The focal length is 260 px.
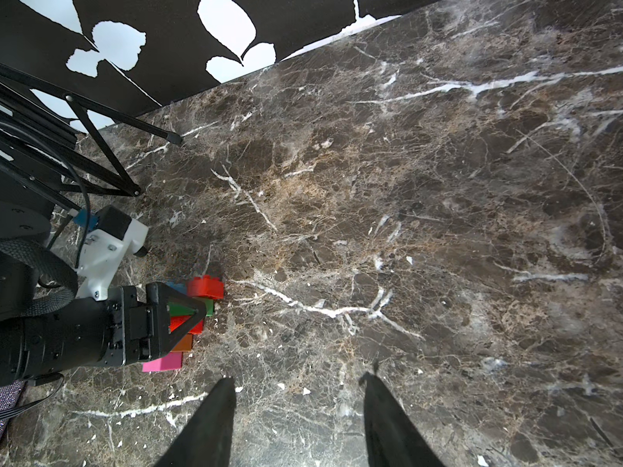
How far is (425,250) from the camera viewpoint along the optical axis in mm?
273

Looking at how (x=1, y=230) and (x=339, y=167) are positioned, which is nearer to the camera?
(x=1, y=230)

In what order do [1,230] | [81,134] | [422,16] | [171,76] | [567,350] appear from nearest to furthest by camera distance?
1. [1,230]
2. [567,350]
3. [422,16]
4. [171,76]
5. [81,134]

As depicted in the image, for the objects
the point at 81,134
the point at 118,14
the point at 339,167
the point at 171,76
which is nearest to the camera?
the point at 339,167

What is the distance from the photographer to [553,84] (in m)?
0.282

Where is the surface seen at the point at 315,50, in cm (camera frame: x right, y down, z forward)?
(0.5, -26.8, 41.9)

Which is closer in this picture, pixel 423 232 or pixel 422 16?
pixel 423 232

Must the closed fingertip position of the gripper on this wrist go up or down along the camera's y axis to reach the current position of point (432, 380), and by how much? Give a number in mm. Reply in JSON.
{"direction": "down", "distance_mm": 69}

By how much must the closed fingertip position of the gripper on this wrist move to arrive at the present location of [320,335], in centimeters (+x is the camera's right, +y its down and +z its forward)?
(1.4, 5.0, 18.6)

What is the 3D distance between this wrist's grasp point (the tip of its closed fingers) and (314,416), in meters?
0.202

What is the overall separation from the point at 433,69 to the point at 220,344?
0.410 meters

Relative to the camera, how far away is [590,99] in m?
0.267

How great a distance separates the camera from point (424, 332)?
25.0 centimetres

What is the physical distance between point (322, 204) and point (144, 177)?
370 mm

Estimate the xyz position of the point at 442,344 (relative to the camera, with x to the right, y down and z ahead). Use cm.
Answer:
(11.7, 9.4, 24.3)

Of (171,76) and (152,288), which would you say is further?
(171,76)

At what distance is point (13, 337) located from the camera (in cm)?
17.0

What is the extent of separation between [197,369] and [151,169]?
0.357 meters

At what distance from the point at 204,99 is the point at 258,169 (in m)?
0.217

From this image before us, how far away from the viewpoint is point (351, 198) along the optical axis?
31.9cm

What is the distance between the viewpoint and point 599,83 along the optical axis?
269 millimetres

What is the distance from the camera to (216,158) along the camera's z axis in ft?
1.388

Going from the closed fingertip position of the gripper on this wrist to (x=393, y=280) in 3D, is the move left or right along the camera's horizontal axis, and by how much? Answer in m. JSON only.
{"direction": "right", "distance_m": 0.088}

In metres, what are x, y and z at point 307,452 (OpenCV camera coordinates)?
(-0.005, 0.198, 0.250)

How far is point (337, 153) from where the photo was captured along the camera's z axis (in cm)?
34.5

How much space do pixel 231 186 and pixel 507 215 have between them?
33.8 centimetres

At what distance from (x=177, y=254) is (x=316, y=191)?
23.1 centimetres
